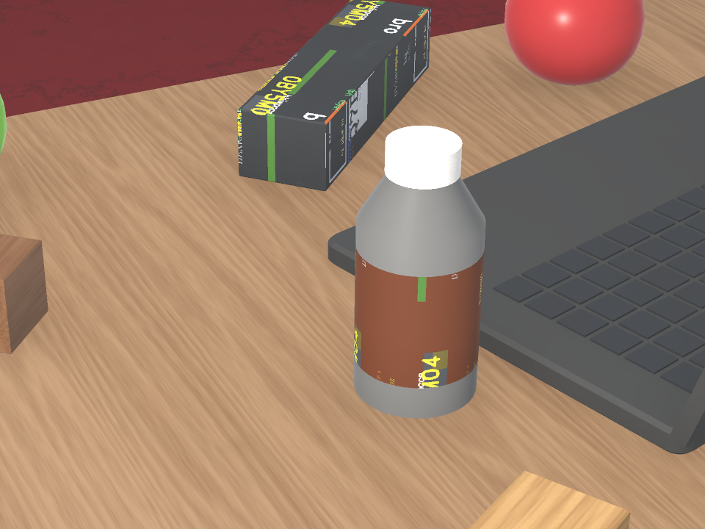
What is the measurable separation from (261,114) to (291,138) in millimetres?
20

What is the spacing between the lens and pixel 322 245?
80.5cm

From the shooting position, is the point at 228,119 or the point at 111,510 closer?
the point at 111,510

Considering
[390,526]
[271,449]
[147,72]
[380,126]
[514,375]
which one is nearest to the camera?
[390,526]

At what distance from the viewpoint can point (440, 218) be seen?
25.29 inches

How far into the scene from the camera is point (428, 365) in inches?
26.28

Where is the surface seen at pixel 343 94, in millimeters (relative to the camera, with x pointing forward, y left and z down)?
(866, 5, -89)

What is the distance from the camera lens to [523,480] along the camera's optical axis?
560 mm

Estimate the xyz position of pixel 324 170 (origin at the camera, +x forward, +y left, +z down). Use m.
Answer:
(0.848, 0.014, -0.048)

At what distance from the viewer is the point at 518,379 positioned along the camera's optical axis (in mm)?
706

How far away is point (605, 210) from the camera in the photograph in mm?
814

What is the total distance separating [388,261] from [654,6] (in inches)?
19.93

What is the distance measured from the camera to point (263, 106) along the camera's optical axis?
852mm

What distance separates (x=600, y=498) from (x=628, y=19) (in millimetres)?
383

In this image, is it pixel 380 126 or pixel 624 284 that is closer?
pixel 624 284

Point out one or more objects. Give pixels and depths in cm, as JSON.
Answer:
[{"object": "box", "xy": [333, 94], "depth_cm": 86.6}]

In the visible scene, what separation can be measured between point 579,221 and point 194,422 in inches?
9.14

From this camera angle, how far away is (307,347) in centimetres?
72.6
